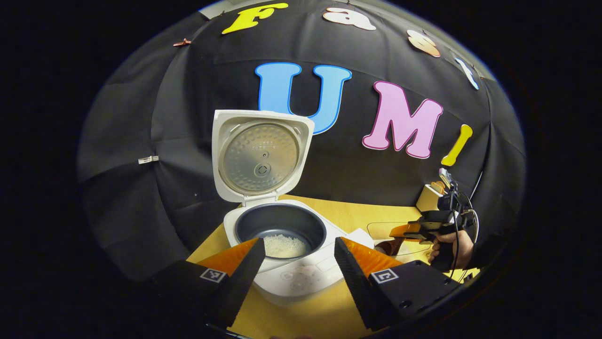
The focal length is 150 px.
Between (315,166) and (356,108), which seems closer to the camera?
(356,108)

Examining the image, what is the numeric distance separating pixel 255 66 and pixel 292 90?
183 mm

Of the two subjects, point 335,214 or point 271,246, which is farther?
point 335,214

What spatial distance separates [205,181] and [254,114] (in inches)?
22.07

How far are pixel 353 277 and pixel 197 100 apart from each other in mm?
739

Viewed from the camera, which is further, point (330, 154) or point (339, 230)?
point (330, 154)

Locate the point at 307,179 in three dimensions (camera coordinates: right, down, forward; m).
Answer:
(0.034, 0.024, 0.651)

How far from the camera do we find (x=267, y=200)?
0.40m

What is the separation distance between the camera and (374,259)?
3.45 inches

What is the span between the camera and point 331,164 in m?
0.60

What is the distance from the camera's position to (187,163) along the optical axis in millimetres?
555

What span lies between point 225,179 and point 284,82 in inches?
15.96

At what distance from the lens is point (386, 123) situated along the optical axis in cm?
47.2

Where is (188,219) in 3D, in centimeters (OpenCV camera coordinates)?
(-56.6, 26.1, 57.7)

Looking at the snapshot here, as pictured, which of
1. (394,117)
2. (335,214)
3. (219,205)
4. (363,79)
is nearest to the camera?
(363,79)

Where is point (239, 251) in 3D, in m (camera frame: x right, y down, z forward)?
(-0.053, 0.076, 0.108)

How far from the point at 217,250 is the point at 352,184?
0.60 meters

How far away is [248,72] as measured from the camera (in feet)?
1.33

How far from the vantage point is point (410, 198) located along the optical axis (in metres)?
0.67

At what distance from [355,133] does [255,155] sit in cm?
38.1

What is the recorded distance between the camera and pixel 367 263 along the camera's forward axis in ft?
0.28

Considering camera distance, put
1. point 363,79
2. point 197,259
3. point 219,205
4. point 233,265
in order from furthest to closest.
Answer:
point 219,205 → point 363,79 → point 197,259 → point 233,265

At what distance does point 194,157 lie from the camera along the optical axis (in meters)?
0.57
